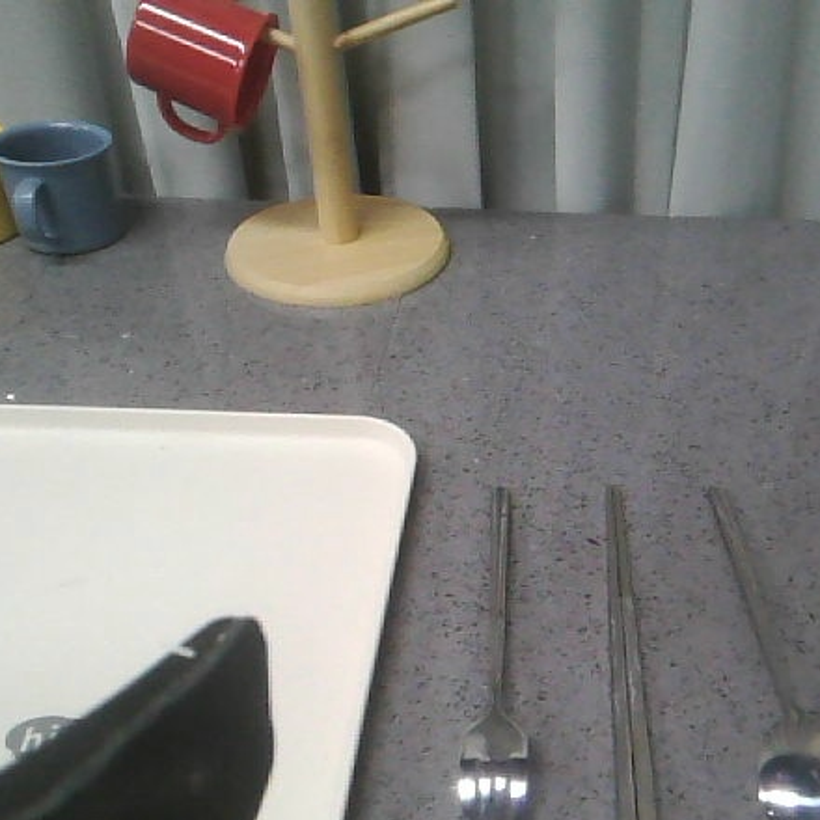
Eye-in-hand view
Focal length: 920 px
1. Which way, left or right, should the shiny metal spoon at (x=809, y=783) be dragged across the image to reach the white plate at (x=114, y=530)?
left
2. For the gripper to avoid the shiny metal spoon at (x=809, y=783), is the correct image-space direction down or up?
up
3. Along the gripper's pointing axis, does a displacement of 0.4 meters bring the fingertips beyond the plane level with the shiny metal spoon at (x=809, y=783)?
yes
